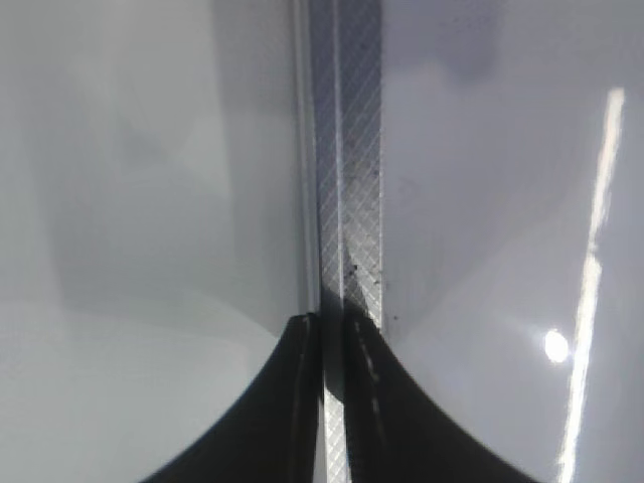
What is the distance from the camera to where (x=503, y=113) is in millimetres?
102

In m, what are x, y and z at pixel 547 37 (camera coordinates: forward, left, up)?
(0.097, -0.043, 0.037)

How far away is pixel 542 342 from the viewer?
0.123m

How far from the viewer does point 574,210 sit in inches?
4.40

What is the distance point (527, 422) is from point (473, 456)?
0.077 meters

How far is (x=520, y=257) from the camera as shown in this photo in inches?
4.49

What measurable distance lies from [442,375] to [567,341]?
0.106 feet

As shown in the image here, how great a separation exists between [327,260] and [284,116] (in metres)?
0.031

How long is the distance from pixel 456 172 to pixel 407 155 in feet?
0.039

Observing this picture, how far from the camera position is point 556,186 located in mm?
109

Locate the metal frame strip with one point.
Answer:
(352, 152)

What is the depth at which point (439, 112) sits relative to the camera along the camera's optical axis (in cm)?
10.0

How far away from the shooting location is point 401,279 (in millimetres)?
112

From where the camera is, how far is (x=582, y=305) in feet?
0.398

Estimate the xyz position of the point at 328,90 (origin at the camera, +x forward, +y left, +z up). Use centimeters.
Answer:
(9.6, -0.1, 2.7)
